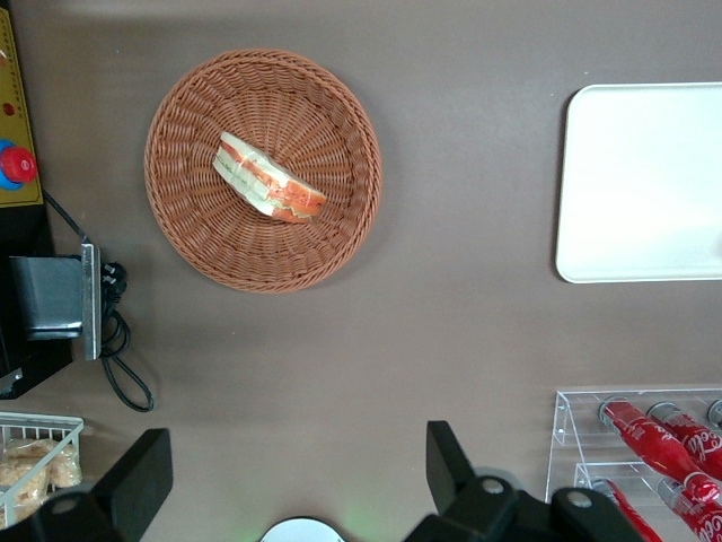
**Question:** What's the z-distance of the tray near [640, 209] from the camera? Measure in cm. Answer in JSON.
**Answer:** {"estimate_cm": 60.7}

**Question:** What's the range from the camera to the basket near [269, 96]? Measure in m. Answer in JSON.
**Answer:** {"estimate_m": 0.560}

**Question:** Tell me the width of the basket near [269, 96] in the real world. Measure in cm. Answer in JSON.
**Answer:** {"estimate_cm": 28.8}

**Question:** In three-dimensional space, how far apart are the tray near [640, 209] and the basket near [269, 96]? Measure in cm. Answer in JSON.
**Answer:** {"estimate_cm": 52.8}

